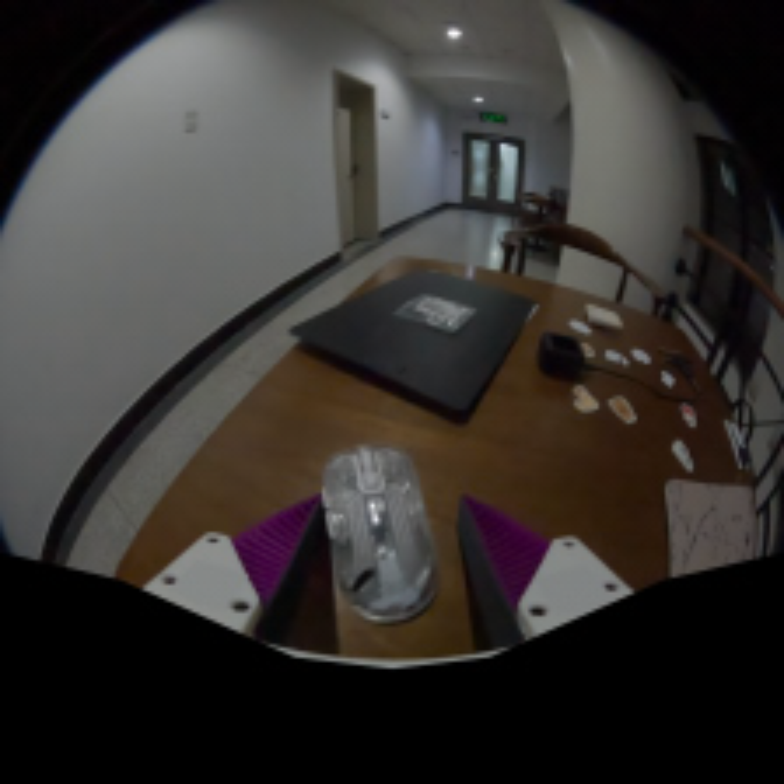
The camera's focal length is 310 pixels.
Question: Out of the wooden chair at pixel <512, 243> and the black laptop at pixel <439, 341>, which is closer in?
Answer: The black laptop.

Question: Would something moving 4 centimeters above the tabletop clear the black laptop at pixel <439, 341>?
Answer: Yes.

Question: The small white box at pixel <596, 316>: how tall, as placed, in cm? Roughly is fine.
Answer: About 2 centimeters.

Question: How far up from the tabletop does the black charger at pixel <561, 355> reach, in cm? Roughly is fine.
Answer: About 3 centimeters.

